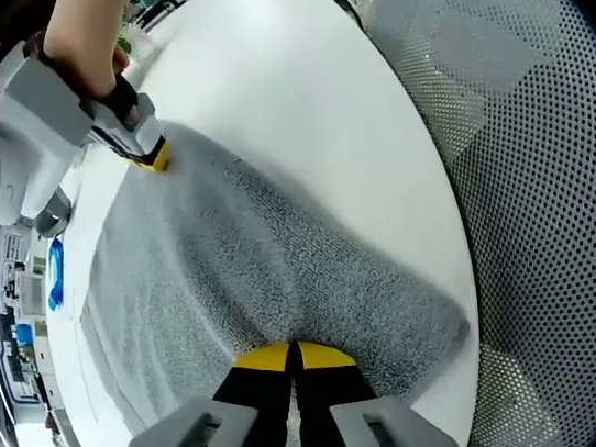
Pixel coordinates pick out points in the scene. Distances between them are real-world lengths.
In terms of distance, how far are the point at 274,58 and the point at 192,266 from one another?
21.3 centimetres

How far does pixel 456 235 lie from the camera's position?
10.4 cm

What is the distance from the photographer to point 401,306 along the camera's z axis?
100 millimetres

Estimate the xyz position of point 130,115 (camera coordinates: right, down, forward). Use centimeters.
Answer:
(-10.4, -6.9, 10.5)

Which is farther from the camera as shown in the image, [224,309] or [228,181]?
[228,181]

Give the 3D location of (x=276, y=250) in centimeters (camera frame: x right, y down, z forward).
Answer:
(-1.2, 1.5, 12.9)

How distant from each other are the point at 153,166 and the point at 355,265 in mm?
175

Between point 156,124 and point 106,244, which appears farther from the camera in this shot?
point 106,244

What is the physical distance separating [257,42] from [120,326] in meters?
0.368

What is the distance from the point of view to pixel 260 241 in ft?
0.441

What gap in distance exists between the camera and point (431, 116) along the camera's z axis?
13.2 cm

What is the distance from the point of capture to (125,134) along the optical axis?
0.107 meters

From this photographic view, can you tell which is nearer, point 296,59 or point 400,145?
point 400,145

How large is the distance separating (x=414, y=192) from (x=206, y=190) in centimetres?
14.0

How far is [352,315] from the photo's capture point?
107 mm

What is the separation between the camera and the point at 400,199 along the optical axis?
0.394ft

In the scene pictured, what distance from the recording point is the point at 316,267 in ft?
0.394

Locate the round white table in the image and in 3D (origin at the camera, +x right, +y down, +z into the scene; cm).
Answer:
(322, 91), at (1.9, -10.4, 16.1)
